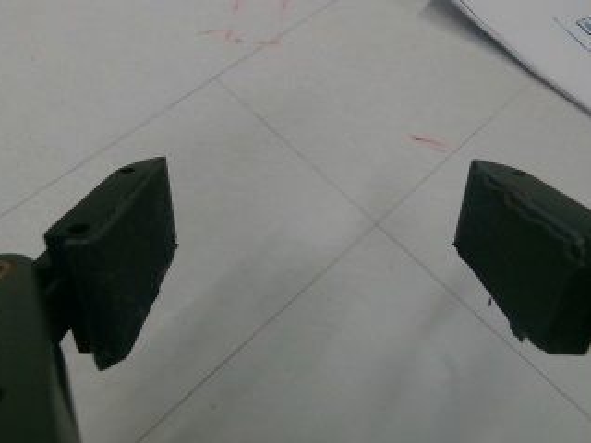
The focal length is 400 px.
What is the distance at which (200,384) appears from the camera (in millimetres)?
119

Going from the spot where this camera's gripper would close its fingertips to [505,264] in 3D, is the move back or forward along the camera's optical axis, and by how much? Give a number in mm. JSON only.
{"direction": "back", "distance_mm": 17}

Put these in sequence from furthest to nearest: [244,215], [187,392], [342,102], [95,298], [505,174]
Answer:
[342,102]
[244,215]
[187,392]
[505,174]
[95,298]

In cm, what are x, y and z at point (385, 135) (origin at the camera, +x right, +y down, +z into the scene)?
(3.5, -3.4, 15.8)

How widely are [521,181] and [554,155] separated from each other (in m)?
0.082

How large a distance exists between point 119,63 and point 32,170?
5.9cm

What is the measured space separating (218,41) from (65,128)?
75mm

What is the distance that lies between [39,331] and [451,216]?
0.128 m

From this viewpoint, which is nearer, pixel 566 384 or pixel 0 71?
pixel 566 384

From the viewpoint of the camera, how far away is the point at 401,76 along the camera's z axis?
0.560 ft

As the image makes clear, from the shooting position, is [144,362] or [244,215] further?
[244,215]

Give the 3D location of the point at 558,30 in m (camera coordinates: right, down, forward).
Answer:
(0.117, -0.085, 0.179)

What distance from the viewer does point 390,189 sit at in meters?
0.148

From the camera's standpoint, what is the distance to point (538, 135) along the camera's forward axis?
158 millimetres

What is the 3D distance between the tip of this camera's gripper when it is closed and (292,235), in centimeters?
3.4

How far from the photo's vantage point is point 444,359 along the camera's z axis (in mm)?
123

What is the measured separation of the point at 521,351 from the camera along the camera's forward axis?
4.87 inches

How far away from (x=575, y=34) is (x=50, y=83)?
23.0cm

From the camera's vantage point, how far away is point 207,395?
11.8cm

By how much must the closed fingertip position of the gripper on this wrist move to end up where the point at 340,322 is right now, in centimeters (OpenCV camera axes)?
(1.1, 3.6, 2.0)

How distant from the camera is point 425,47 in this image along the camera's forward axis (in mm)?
178

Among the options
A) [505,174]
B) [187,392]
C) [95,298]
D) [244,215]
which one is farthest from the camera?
[244,215]

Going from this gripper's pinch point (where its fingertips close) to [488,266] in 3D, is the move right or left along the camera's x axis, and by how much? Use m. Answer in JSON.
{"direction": "right", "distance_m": 0.043}

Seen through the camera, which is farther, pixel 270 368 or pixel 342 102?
pixel 342 102

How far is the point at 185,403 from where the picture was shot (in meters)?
0.117

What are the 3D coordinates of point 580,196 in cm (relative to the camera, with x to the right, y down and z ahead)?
(10.4, -0.9, 14.6)

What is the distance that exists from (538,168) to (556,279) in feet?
0.302
